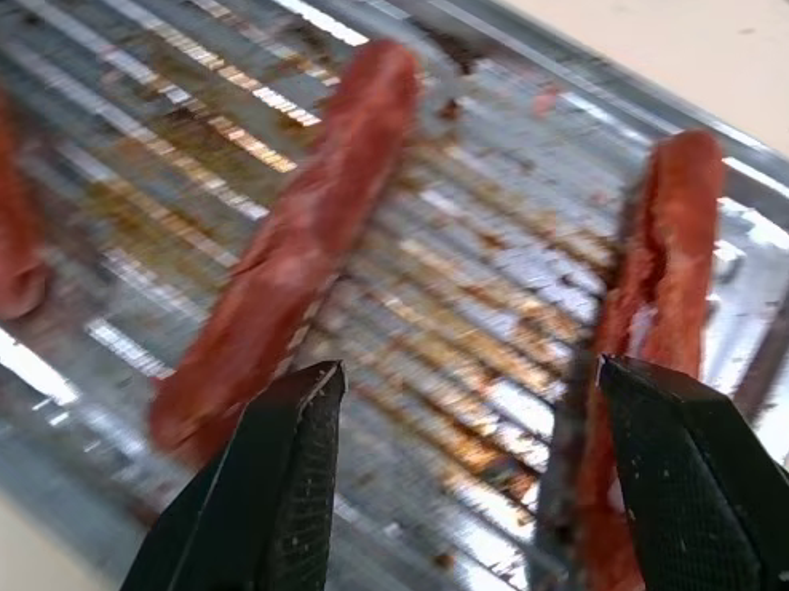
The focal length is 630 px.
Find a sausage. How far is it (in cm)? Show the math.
Pixel: (317, 221)
Edges: (173, 457), (411, 52)
Apparent size = √((411 − 173)² + (457 − 52)²) = 470 px
Physical size ≈ 10.8 cm
Depth = focal length × physical size ÷ apparent size = 630 × 10.8 ÷ 470 = 14.5 cm
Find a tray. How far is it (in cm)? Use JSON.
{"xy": [168, 69], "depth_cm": 16.9}
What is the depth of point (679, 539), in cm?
7.3
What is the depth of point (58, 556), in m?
0.119
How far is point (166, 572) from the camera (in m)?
0.061
